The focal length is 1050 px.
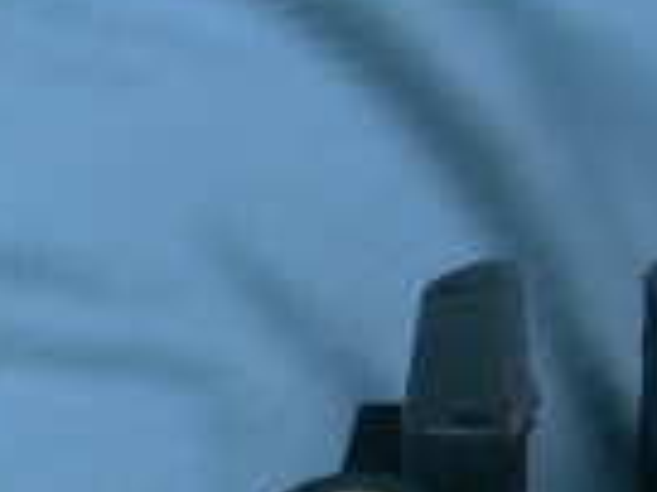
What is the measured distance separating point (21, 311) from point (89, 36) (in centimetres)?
4.6

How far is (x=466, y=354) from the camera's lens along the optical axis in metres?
0.087

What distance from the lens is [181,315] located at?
13.8 centimetres

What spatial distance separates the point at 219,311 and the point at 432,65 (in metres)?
0.047

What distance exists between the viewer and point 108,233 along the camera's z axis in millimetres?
146

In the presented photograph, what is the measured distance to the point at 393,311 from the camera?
5.21 inches

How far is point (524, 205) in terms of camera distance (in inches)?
5.37

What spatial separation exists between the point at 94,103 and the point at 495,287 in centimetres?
8.0

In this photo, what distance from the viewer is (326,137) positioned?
14.8cm

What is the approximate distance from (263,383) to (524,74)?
57 mm

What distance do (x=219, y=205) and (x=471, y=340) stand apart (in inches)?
2.49

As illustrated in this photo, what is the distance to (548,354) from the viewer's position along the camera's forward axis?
11.3 centimetres

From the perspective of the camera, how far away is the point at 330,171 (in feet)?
0.474

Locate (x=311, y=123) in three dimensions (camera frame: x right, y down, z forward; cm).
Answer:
(-0.2, -1.7, 14.9)

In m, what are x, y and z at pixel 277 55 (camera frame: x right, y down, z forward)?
(-0.007, -0.027, 0.157)

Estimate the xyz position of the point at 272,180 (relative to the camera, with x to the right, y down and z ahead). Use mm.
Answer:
(-7, -9, 146)

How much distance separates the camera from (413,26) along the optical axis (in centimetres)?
15.5
